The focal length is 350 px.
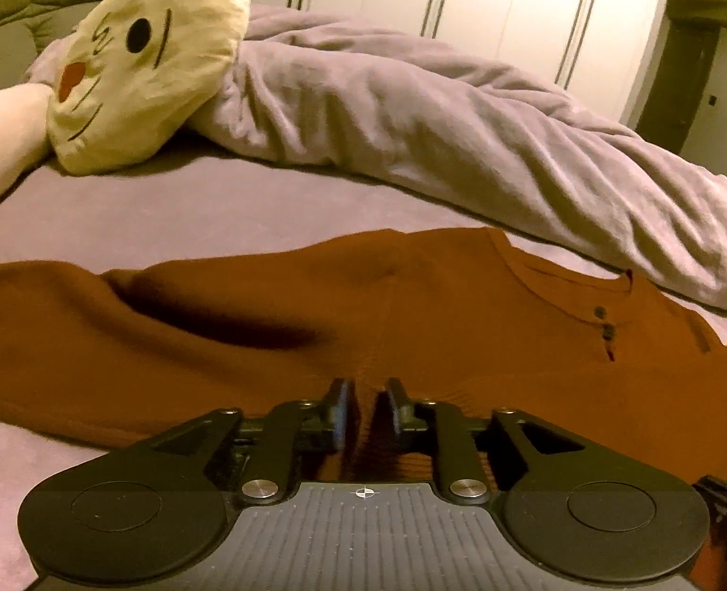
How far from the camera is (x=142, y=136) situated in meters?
0.291

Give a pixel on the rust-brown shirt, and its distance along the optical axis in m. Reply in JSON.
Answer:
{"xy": [267, 319], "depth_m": 0.177}

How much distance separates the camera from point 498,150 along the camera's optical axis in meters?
0.325

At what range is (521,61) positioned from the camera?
152.1 cm

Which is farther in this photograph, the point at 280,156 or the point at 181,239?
the point at 280,156

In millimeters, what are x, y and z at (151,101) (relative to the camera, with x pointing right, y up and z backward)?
(-209, 192, -262)

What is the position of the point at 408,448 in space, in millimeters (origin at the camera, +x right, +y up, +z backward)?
(13, -45, -97)

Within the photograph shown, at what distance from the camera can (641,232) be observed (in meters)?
0.315

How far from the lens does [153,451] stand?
0.214 feet

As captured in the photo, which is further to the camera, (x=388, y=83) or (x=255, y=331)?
(x=388, y=83)

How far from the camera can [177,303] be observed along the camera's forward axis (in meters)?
0.168

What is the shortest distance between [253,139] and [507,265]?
0.289 metres

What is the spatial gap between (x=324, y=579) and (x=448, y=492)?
3.0 centimetres

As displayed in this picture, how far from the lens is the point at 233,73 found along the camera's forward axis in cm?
32.6

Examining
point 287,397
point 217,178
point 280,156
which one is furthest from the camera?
point 280,156

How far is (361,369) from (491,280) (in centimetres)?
14.4

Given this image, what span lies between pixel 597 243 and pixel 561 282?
104 millimetres

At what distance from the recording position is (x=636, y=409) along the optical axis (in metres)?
0.184
